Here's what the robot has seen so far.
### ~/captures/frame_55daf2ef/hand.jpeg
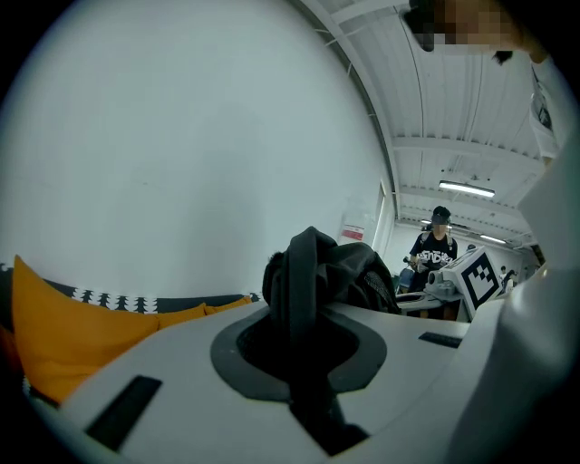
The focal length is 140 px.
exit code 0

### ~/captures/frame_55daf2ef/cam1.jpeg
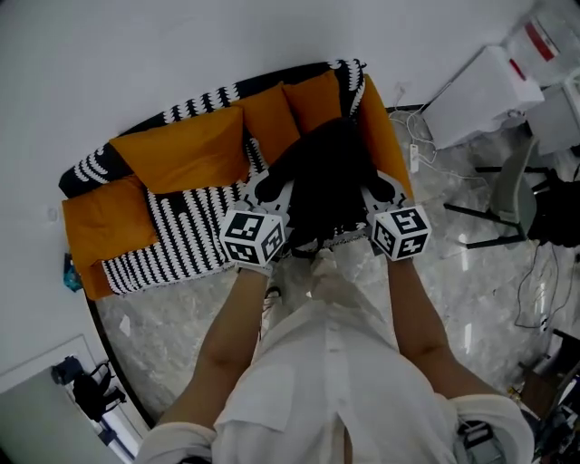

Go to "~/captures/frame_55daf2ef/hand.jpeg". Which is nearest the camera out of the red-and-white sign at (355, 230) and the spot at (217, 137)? Looks like the spot at (217, 137).
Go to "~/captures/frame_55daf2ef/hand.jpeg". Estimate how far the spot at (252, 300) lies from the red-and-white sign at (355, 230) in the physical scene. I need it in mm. I'd say 822 millimeters.
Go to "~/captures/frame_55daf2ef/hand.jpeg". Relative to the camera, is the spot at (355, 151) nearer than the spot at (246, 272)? No.
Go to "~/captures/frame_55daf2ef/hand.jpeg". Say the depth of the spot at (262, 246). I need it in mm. I'd say 610 millimeters.
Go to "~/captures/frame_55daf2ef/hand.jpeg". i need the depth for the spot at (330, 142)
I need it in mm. The spot at (330, 142) sits about 808 millimeters away.
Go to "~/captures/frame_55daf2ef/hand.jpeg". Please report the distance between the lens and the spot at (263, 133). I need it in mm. It's about 498 millimeters away.
